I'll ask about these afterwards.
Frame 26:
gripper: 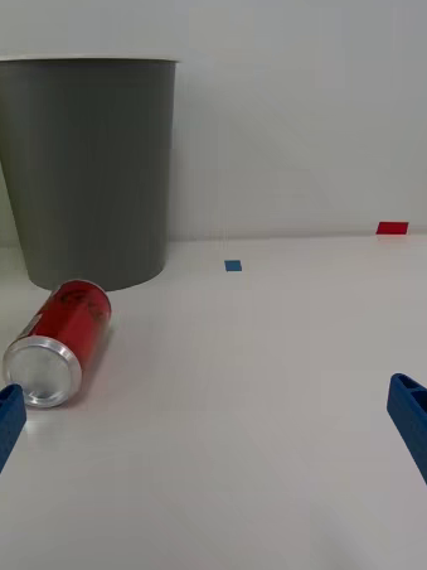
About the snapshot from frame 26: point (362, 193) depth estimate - 68 cm
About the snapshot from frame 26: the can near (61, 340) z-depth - 32 cm
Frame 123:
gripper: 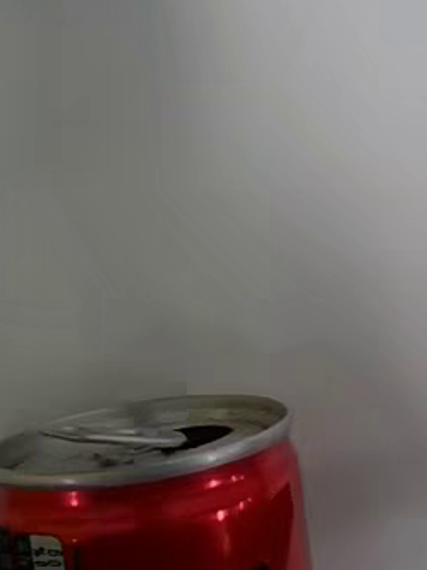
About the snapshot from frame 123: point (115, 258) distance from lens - 14 cm
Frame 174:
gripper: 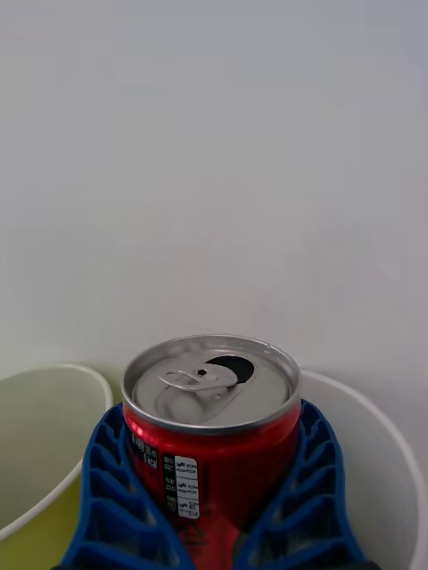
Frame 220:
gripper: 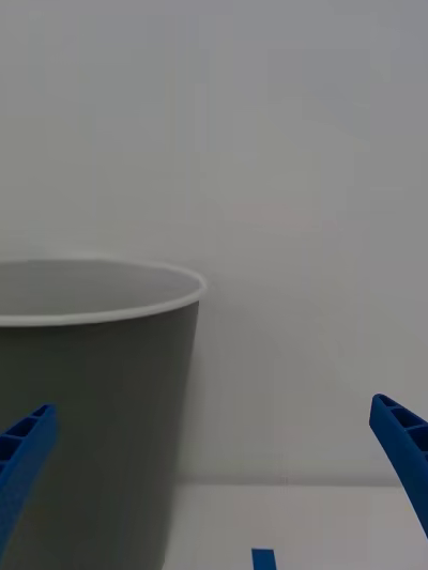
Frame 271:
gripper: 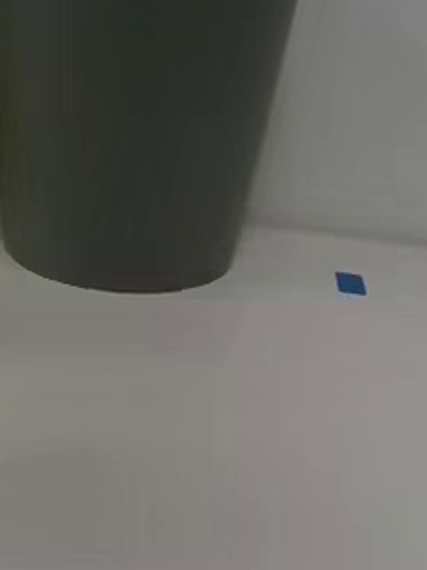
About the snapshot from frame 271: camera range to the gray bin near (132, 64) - 40 cm
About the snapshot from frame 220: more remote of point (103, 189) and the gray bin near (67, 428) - point (103, 189)
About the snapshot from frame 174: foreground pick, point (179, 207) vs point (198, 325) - point (179, 207)
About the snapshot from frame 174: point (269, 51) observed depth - 21 cm
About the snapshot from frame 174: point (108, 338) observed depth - 36 cm
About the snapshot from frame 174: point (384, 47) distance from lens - 19 cm
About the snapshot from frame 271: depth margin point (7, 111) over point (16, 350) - 6 cm
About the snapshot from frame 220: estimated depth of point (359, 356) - 42 cm
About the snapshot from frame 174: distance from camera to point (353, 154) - 22 cm
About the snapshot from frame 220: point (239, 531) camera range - 37 cm
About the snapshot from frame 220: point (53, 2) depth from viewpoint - 34 cm
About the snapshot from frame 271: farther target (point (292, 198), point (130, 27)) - point (292, 198)
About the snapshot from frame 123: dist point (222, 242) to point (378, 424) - 5 cm
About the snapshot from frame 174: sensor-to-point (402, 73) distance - 19 cm
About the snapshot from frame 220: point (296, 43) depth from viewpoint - 35 cm
